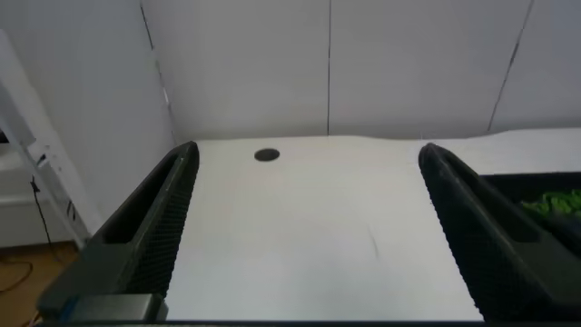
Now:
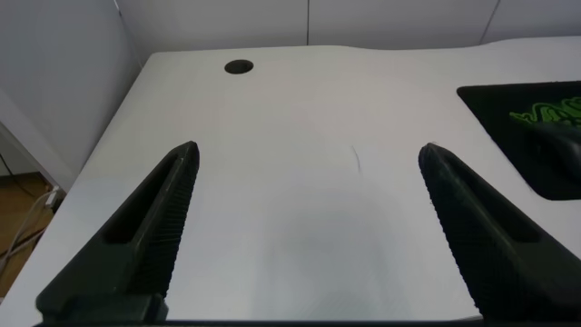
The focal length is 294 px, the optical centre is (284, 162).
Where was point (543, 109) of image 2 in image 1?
[554, 199]
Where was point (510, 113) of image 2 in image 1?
[522, 202]
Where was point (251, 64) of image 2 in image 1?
[277, 153]
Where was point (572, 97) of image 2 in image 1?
[578, 188]
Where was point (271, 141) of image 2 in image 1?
[295, 225]
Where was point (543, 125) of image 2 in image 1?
[554, 216]
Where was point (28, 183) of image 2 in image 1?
[61, 251]
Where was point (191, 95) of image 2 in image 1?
[224, 181]
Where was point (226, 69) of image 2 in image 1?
[255, 156]
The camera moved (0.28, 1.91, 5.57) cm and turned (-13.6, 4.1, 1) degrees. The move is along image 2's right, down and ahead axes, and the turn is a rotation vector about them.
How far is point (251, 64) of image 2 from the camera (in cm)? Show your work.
Same point in image 1: (277, 153)
Lens distortion: small
Without the rotation = (277, 153) rotated by (13.6, -4.1, -1) degrees = (254, 81)
Shift in y = 81 − 64 = 17 px
Pixels from centre = 81 − 162 = -81 px
Depth = (focal length × move down − pixels from centre × move ahead) ÷ shift = (294 × 1.91 − (-81) × 5.57) ÷ 17 = (561.54 − (-451.17)) ÷ 17 = 1012.71 ÷ 17 = 59.6 cm
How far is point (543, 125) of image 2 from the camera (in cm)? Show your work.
Same point in image 1: (554, 216)
Lens distortion: small
Without the rotation = (554, 216) rotated by (13.6, -4.1, -1) degrees = (515, 140)
Shift in x = 515 − 543 = -28 px
Pixels from centre = 515 − 284 = 231 px
Depth = (focal length × move right − pixels from centre × move ahead) ÷ shift = (294 × 0.28 − 231 × 5.57) ÷ (-28) = (82.32 − 1286.67) ÷ (-28) = -1204.35 ÷ (-28) = 43.0 cm
